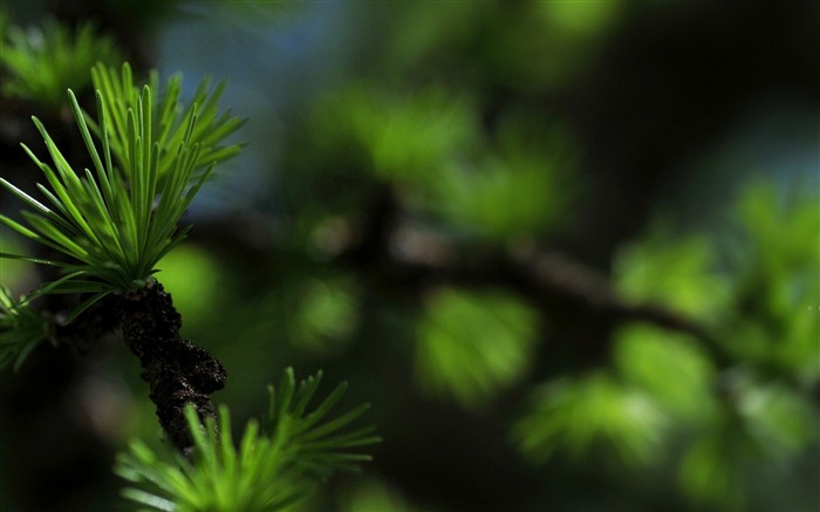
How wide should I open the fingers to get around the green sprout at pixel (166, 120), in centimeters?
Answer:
2.8 cm
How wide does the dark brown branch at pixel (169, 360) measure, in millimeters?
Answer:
10 mm
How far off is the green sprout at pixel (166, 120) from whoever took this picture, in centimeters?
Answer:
22.4 cm
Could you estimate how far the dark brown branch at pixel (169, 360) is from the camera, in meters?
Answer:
0.199 m
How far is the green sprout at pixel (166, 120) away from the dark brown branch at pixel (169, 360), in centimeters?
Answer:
4.7 cm
